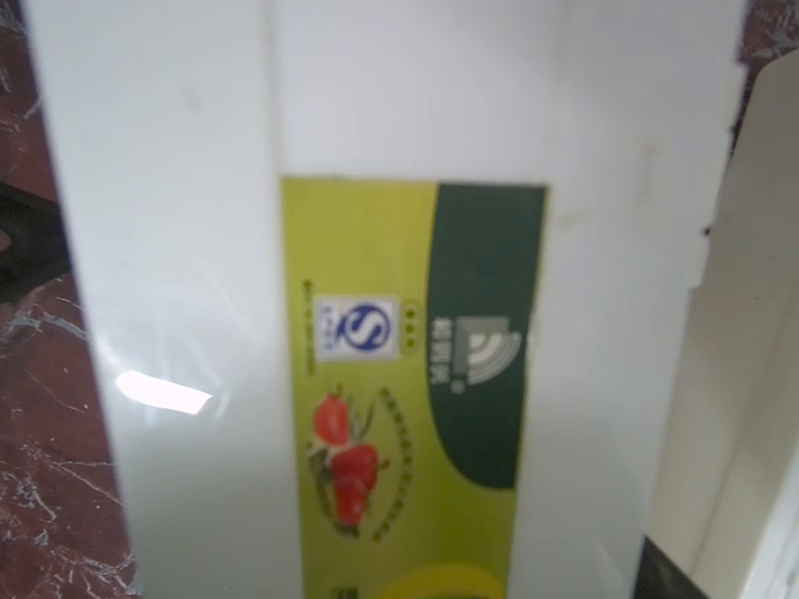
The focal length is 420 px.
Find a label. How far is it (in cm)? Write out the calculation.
Location: (411, 257)
Opposite edges: (296, 432), (520, 432)
Size in pixels = 520 - 296 = 224 px
True size: about 3.2 cm
Depth = focal length * true size / size in pixels = 420 * 3.2 / 224 = 6.0 cm
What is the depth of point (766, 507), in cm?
13.0
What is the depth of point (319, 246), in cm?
5.3
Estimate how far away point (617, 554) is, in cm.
7.0
